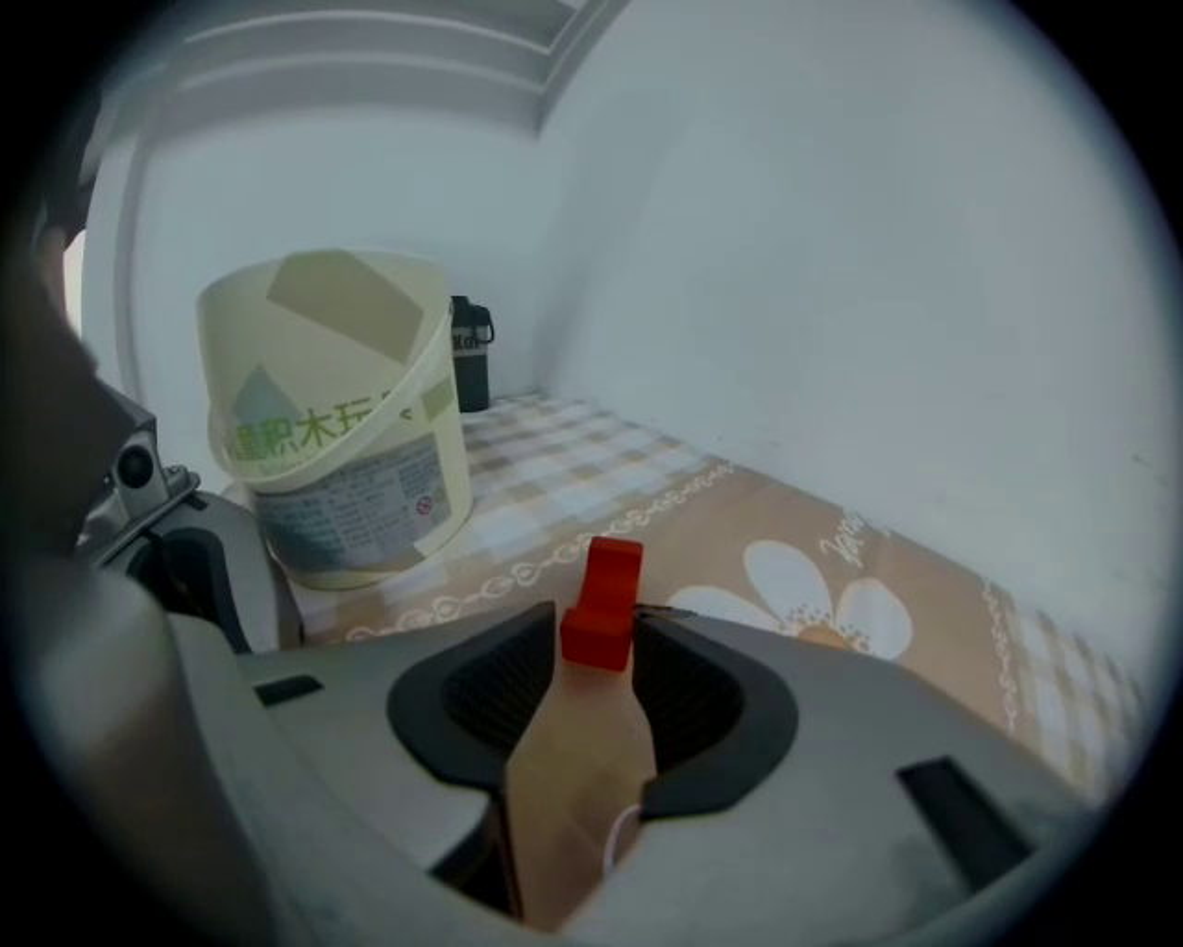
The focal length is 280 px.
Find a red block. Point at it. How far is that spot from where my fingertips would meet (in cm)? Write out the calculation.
Where the fingertips would meet: pixel (575, 598), depth ~ 10.7 cm
Red block: pixel (603, 590), depth ~ 12.9 cm
Ahead = object depth - fingertip depth = 12.9 - 10.7 = 2.2 cm
Right of the fingertips ~ 1.2 cm
Down from the fingertips ~ 0.8 cm
Distance = sqrt(ahead**2 + right**2 + down**2) = sqrt(2.2**2 + 1.2**2 + 0.8**2) = 2.6 cm
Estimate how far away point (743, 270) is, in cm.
26.3
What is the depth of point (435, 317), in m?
0.14
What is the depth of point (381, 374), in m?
0.12
